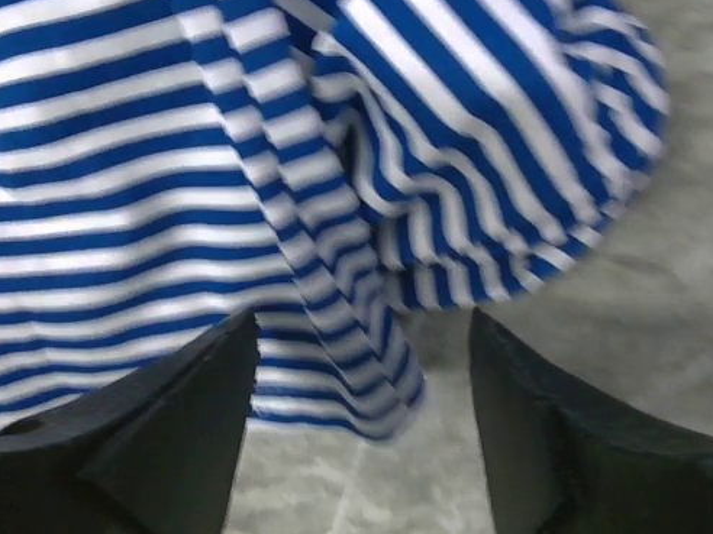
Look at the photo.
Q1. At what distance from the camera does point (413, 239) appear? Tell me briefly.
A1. About 145 mm from the camera.

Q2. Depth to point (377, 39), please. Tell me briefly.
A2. Looks like 107 mm.

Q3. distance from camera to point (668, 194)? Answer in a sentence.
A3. The camera is 158 mm from point (668, 194).

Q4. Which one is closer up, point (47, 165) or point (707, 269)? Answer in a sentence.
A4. Point (47, 165) is closer to the camera.

